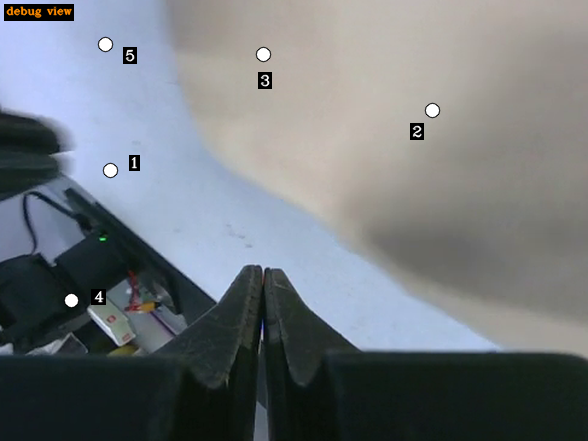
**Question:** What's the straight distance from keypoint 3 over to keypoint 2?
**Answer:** 7.6 cm.

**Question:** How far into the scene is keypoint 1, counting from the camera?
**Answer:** 41.6 cm.

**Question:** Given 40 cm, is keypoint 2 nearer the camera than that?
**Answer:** Yes.

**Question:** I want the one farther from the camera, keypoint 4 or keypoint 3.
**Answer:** Keypoint 4.

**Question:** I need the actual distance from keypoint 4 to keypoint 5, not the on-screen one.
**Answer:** 27.9 cm.

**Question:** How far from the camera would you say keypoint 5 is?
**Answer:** 28.5 cm.

